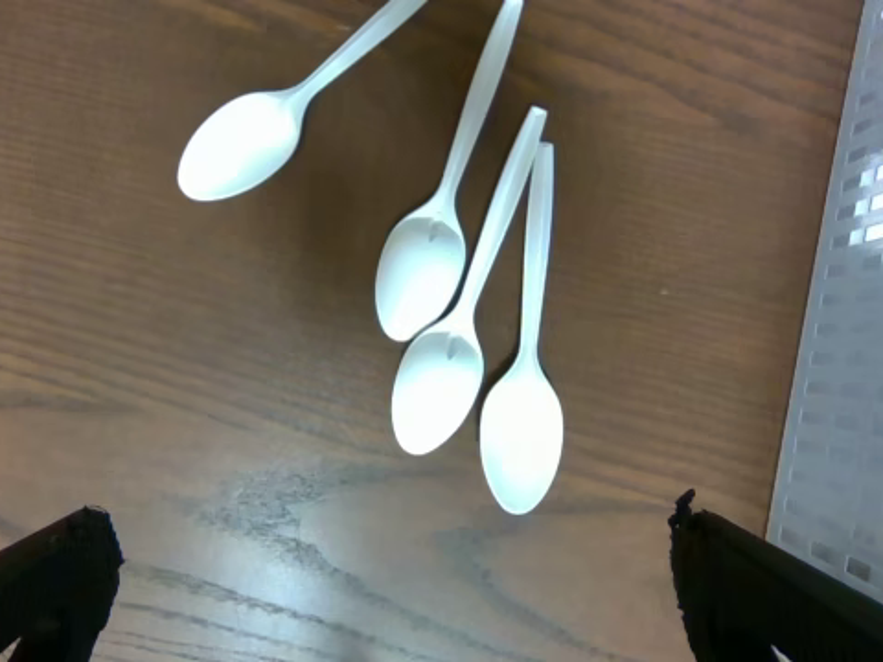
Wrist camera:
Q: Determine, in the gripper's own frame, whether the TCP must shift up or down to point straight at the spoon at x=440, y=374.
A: down
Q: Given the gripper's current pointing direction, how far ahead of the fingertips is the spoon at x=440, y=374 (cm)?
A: 16.4
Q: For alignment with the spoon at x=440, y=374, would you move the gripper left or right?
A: right
